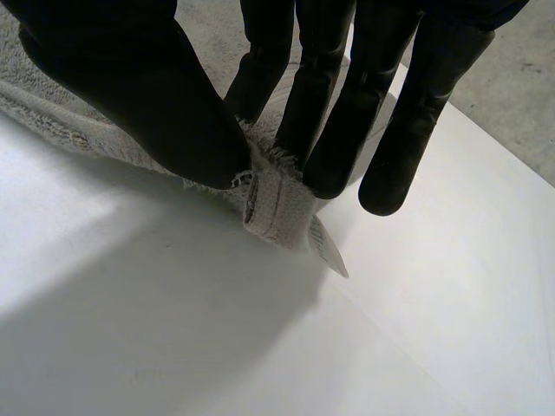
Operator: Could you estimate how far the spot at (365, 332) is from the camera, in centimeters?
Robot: Around 17.2 cm.
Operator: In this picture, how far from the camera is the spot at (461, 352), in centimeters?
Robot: Around 19.7 cm.
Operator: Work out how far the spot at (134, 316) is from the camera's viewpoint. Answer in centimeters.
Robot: Around 12.4 cm.
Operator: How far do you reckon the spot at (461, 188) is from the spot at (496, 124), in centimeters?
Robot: Around 31.7 cm.
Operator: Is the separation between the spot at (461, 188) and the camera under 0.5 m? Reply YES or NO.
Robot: YES.
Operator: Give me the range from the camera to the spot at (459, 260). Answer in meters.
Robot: Around 0.254 m.
